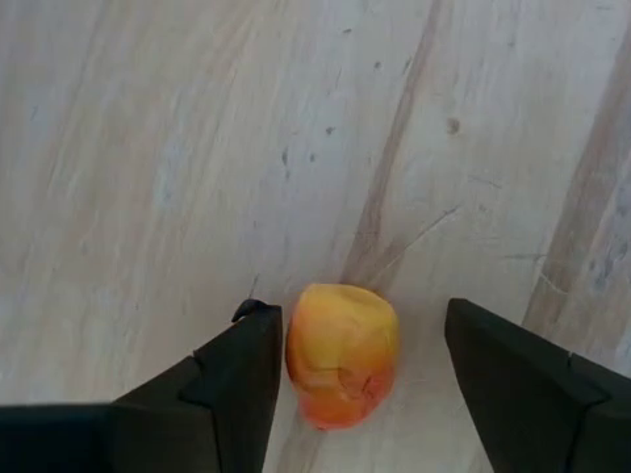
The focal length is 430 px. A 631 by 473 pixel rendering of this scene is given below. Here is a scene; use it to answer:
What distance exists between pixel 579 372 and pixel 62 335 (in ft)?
0.449

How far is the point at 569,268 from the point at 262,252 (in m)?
0.079

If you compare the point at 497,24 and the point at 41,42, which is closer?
the point at 497,24

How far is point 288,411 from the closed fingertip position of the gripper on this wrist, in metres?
0.035

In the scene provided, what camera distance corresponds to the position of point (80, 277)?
0.129 meters

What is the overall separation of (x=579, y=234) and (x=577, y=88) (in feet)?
0.116

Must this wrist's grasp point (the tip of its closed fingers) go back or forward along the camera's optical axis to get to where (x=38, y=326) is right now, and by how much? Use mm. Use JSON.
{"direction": "forward", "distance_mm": 24}

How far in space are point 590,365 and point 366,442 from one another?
6.4 centimetres

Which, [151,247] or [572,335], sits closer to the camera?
[572,335]

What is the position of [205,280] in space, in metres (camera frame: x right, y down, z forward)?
(-0.031, 0.012, 0.121)

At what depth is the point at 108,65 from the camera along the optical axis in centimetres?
12.6

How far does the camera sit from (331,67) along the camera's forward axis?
113 mm

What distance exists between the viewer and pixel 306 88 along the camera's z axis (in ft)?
0.374

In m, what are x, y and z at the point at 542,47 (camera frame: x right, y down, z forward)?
(0.055, -0.046, 0.102)

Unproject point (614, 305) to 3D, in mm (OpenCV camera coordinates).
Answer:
(72, 17, 101)

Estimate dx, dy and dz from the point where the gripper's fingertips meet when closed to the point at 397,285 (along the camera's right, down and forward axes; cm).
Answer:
(0.9, -0.7, 0.1)

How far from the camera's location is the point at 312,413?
0.098 m

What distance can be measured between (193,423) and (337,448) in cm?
7.4

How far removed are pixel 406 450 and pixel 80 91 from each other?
138 millimetres

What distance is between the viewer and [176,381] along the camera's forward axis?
65mm

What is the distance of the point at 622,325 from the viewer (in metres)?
0.100

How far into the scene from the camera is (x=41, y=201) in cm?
13.1

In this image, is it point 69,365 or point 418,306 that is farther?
point 69,365

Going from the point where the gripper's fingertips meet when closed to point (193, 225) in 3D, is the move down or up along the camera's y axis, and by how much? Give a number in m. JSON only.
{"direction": "up", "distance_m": 0.023}

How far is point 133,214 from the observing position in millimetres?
125
